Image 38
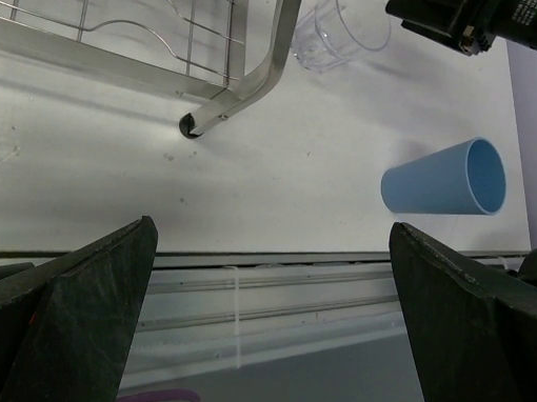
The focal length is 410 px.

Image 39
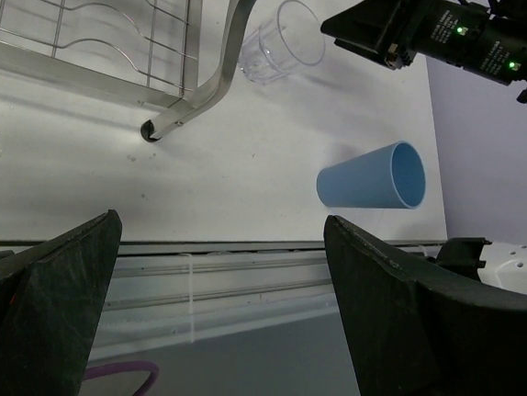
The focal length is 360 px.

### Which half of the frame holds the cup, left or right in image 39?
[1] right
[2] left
[1]

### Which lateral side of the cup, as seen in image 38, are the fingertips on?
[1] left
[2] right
[1]

